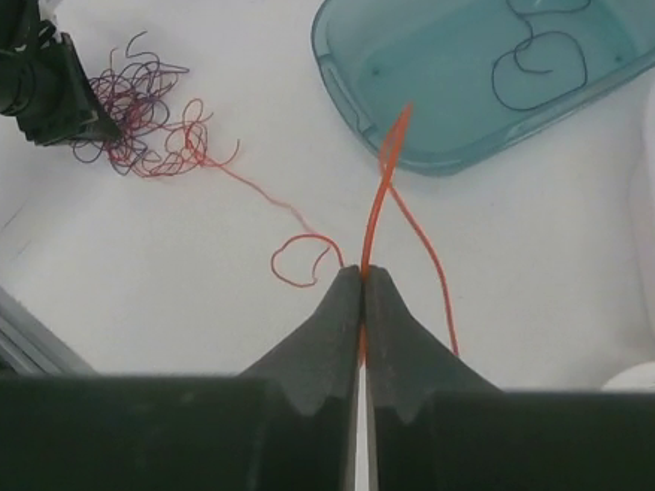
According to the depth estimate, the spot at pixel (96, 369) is 0.598 meters from the camera.
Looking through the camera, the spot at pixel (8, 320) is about 0.637 meters away.
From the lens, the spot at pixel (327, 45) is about 0.588 meters away.
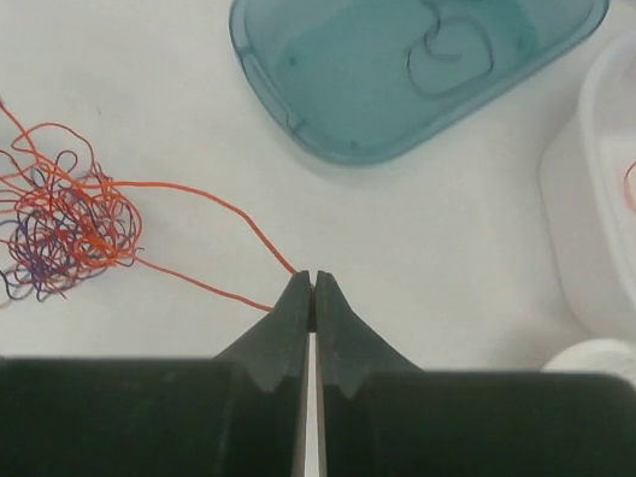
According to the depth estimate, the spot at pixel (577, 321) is 0.467 meters from the camera.
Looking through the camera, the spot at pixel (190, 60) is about 0.552 meters away.
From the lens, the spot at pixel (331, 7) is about 0.554 meters away.
